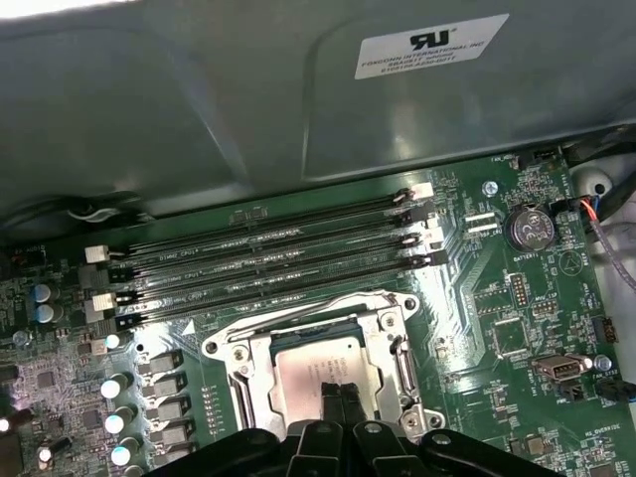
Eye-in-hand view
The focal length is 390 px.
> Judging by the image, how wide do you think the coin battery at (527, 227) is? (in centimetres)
About 2.3 centimetres.
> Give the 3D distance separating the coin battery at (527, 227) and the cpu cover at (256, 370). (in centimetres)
Around 14.3 centimetres.
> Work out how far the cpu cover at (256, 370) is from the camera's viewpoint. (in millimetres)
174 millimetres from the camera.
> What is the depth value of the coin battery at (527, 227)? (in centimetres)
Depth: 18.7 centimetres.
